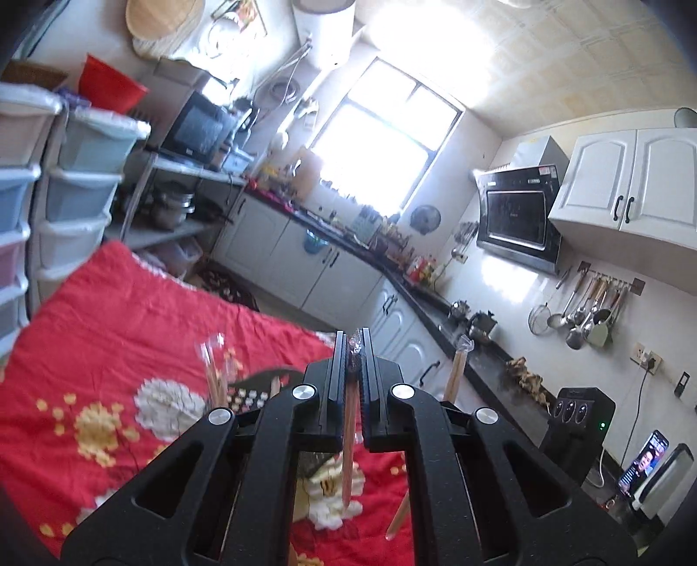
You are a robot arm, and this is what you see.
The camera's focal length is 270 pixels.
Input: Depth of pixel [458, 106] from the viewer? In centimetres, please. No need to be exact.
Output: roughly 230 cm
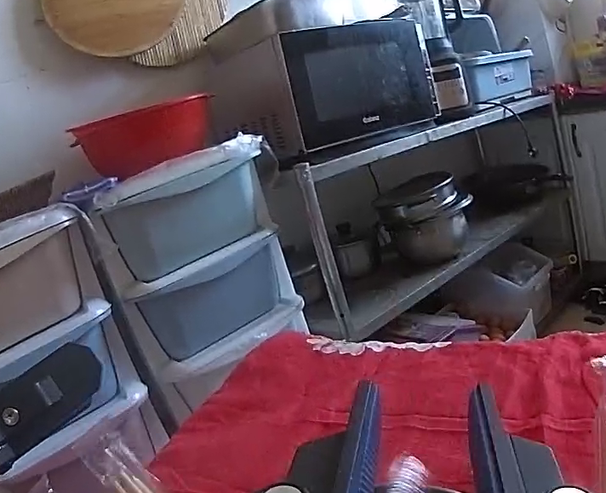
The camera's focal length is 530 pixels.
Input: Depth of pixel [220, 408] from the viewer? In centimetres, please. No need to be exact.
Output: roughly 59 cm
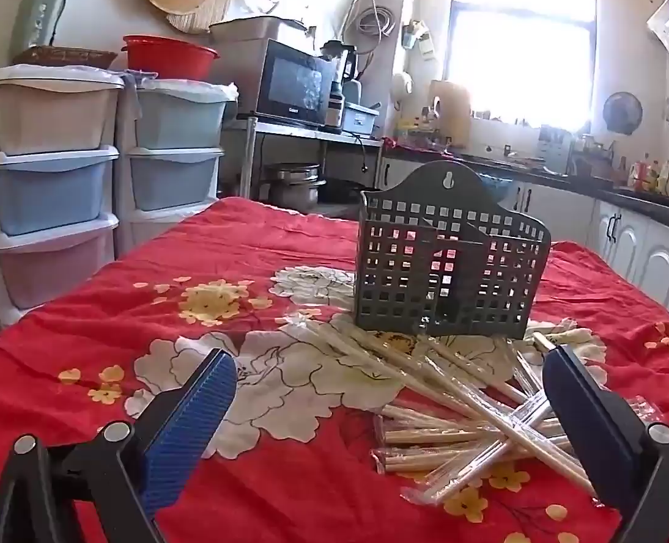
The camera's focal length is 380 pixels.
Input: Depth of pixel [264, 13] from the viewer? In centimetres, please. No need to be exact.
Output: roughly 134 cm
